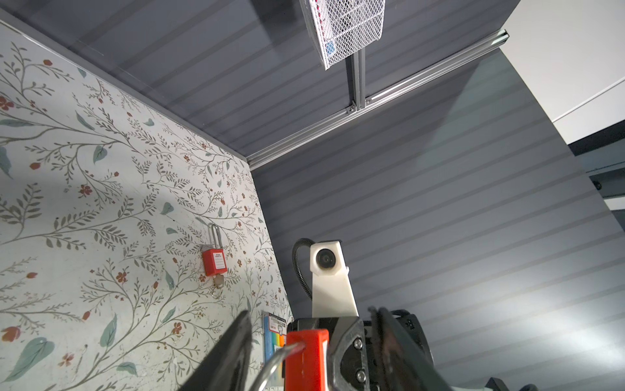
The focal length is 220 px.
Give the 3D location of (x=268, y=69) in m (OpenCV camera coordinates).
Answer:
(-0.104, -0.278, 0.517)

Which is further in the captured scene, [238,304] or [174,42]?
[238,304]

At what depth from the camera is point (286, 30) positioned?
44.7cm

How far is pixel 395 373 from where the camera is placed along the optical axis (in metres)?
0.071

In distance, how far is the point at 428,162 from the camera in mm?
712

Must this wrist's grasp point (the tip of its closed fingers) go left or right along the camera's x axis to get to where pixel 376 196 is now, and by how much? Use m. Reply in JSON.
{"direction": "right", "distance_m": 0.215}

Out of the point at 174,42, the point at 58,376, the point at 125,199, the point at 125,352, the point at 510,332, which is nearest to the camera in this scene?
the point at 58,376

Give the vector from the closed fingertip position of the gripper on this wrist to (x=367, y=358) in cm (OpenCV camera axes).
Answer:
(5.1, 8.9, 10.8)

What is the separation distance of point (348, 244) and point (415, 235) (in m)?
0.214

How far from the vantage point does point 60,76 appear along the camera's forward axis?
0.988ft

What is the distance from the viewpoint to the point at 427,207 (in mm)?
694

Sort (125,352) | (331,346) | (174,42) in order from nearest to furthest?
1. (331,346)
2. (125,352)
3. (174,42)

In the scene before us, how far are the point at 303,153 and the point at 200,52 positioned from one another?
1.489ft

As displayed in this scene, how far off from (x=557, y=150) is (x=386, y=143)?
1.541ft

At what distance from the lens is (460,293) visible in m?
0.640

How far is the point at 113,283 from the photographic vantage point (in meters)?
0.272

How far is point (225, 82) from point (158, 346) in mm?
484

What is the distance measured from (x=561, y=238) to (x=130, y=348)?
0.966m

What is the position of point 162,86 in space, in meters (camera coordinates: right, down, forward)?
(-0.318, -0.217, 0.465)

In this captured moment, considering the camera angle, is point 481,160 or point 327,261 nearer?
point 327,261

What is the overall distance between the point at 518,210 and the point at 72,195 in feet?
3.151

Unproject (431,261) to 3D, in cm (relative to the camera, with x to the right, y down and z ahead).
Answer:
(36.3, 18.6, 67.1)

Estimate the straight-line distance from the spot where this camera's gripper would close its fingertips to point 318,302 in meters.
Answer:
0.145

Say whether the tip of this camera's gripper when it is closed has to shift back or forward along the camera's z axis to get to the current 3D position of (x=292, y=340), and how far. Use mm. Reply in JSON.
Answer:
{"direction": "forward", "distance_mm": 31}

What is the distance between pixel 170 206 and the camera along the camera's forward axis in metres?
0.398

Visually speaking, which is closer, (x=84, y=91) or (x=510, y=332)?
(x=84, y=91)

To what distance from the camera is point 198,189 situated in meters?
0.487
